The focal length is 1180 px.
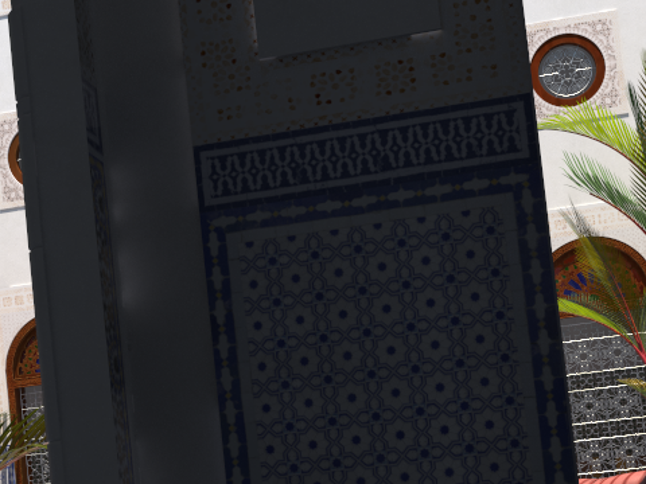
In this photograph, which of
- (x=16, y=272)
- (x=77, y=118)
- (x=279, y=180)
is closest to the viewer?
(x=77, y=118)

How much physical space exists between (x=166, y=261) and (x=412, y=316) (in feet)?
1.20

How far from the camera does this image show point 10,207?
6.83 metres

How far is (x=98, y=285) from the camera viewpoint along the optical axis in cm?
139

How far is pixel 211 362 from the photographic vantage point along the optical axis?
1.66 meters

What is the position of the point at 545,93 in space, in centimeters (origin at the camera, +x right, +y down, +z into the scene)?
(117, -77, 639)

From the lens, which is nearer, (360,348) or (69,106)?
(69,106)

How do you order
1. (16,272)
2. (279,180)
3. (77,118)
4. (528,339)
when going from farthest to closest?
(16,272)
(279,180)
(528,339)
(77,118)

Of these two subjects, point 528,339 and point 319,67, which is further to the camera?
point 319,67

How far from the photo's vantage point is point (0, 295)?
6.74 m

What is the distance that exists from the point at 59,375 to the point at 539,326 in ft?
2.06

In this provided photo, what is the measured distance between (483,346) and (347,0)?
0.52m

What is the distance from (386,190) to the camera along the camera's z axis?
1.65 meters

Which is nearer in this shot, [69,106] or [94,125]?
[69,106]

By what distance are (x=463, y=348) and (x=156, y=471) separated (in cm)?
46

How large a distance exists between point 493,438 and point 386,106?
480mm

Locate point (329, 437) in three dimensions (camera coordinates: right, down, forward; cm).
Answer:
(1, 27, 159)

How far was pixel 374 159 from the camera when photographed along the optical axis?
5.44 ft

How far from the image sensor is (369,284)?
1.63 meters

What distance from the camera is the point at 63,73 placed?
1452 millimetres

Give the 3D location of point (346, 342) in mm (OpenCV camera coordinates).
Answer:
(32, 137, 1615)

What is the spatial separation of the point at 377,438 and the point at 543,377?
0.78 ft

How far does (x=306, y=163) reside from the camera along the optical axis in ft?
5.50
